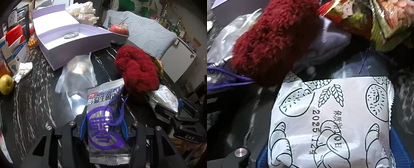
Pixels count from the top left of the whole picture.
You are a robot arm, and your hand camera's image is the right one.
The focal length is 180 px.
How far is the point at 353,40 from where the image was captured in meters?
0.187

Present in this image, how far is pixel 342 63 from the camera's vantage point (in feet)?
0.567

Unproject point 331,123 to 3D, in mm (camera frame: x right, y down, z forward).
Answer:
(11, 21, 90)

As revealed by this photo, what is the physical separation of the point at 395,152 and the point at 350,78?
51 mm

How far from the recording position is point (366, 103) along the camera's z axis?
0.309 ft

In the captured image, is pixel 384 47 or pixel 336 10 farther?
pixel 336 10

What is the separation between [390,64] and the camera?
15.5 centimetres

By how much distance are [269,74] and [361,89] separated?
0.066m

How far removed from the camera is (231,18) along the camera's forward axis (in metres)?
0.268

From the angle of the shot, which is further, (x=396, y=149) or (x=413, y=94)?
(x=413, y=94)

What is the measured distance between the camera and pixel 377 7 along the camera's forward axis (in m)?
0.126

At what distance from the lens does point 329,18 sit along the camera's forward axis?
0.158 m

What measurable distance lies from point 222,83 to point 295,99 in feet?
0.306

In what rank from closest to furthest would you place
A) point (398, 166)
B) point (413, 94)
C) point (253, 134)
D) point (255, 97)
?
1. point (398, 166)
2. point (413, 94)
3. point (253, 134)
4. point (255, 97)

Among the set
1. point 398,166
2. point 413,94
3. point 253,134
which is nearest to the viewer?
point 398,166

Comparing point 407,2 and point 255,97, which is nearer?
point 407,2

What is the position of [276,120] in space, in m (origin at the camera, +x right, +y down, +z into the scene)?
(-0.019, 0.020, 0.096)

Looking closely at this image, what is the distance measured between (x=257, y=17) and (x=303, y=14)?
0.135m

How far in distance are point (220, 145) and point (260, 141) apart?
9.1cm

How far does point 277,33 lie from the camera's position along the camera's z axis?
0.118 metres

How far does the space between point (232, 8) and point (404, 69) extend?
0.878ft

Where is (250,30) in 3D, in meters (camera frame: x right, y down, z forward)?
(-0.046, -0.039, 0.125)

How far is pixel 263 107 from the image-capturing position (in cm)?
16.8
